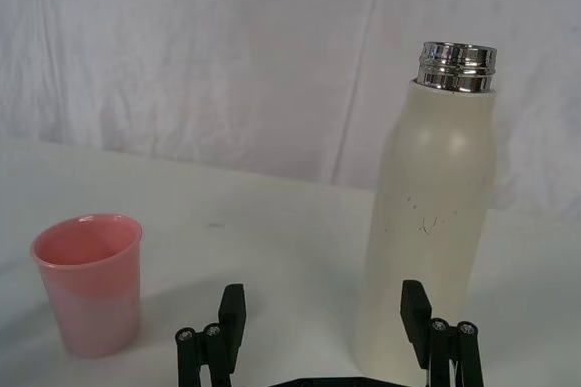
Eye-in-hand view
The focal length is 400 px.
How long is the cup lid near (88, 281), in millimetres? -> ~99 millimetres.
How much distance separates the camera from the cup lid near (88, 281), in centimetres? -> ~24.7 centimetres.
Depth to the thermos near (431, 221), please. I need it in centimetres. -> ~21.8 centimetres.
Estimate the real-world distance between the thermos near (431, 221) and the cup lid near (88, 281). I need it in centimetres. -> ~21.4 centimetres.
